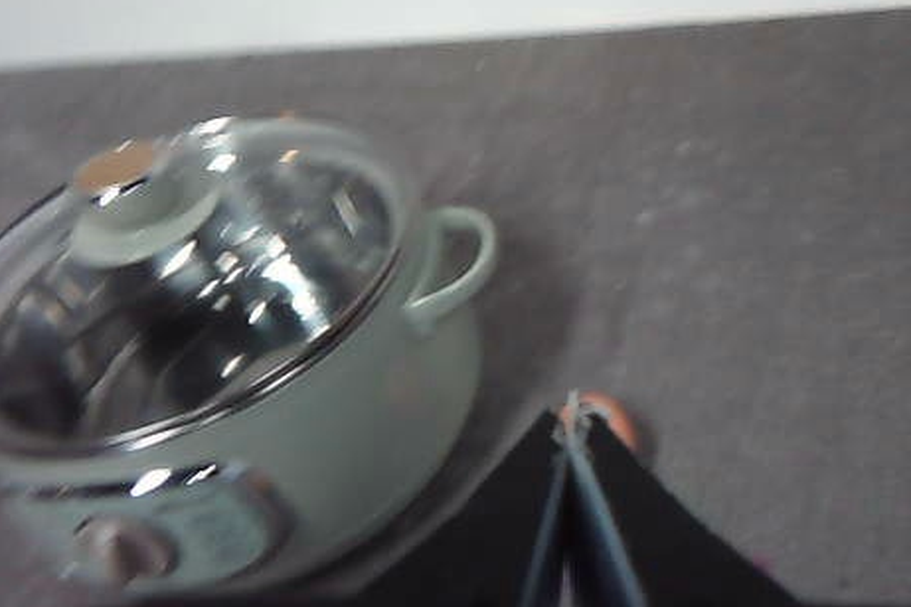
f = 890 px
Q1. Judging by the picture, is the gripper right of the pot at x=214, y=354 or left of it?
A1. Right

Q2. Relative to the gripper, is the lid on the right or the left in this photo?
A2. Left

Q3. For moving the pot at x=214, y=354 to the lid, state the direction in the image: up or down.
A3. Up

